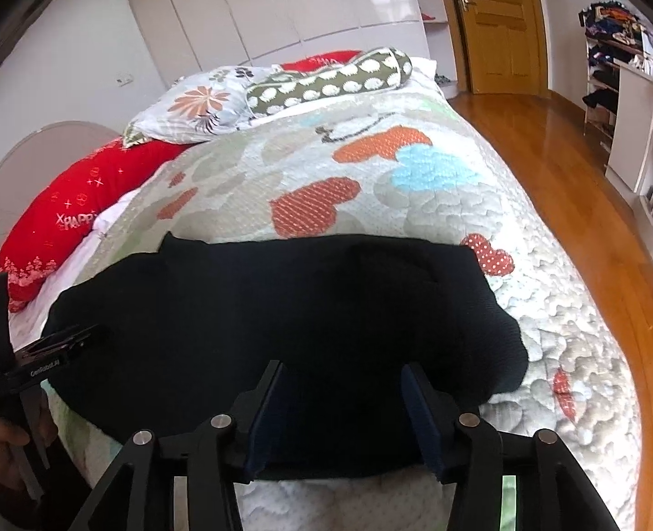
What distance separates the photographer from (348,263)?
180mm

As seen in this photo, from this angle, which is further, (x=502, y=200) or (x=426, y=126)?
(x=426, y=126)

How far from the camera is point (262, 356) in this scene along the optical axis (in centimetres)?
15.4

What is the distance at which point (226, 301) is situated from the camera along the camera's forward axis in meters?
0.192

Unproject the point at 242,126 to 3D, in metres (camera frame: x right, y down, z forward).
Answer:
(-0.231, -0.383, 0.681)

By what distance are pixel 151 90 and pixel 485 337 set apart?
9.224 feet

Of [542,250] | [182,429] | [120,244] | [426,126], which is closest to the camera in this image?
[182,429]

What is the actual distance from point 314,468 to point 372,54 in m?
0.720

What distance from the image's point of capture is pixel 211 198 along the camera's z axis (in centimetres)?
39.0

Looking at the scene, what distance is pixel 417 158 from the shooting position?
27.8 cm

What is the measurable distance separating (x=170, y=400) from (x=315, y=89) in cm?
68.5

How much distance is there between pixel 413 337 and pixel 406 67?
2.163ft

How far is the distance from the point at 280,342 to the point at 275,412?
68 millimetres

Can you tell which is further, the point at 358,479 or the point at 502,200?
the point at 502,200

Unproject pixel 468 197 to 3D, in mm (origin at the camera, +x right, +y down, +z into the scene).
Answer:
(127, -65, 228)

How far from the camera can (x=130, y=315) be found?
212mm

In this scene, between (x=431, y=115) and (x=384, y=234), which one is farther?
(x=431, y=115)

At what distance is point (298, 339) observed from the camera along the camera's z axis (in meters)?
0.153

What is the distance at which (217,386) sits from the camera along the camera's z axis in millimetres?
149

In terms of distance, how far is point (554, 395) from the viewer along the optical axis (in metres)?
0.102

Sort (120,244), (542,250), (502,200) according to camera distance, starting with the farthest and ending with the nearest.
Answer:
(120,244), (502,200), (542,250)

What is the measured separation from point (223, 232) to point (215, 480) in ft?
0.928

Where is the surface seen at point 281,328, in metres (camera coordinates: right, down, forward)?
(-0.027, 0.037, 0.163)
